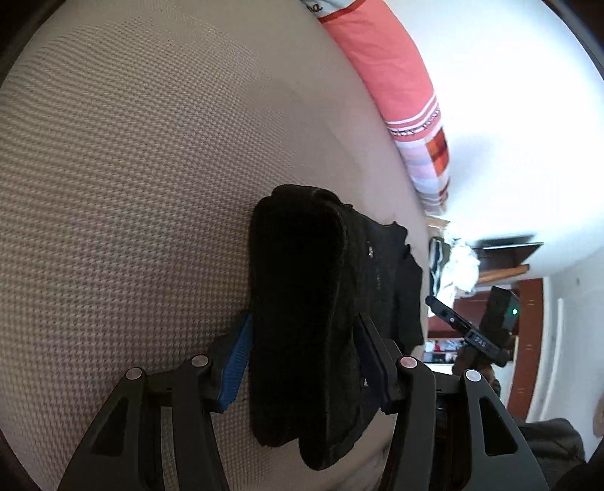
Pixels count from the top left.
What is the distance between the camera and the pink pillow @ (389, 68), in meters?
0.324
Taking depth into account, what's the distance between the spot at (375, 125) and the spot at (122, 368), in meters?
0.499
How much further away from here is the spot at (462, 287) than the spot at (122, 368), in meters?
1.332
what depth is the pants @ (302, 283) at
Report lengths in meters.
0.113
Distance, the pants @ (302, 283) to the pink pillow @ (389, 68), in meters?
0.470
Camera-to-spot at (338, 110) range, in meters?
0.252
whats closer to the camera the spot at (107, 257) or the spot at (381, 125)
spot at (107, 257)
